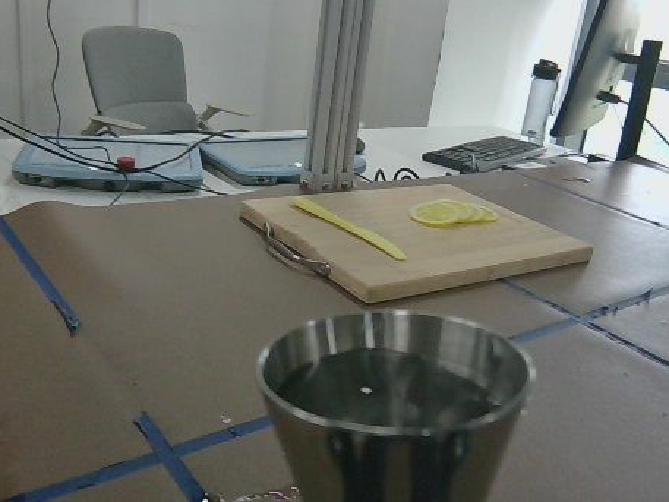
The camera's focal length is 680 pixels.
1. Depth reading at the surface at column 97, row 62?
Looking through the camera, the surface at column 97, row 62 is about 6.9ft away.
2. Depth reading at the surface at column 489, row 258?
Looking through the camera, the surface at column 489, row 258 is about 2.3ft away.
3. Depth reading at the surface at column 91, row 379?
Looking through the camera, the surface at column 91, row 379 is about 1.5ft away.
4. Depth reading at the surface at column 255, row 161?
Looking through the camera, the surface at column 255, row 161 is about 4.1ft away.
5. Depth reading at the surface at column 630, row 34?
Looking through the camera, the surface at column 630, row 34 is about 4.7ft away.
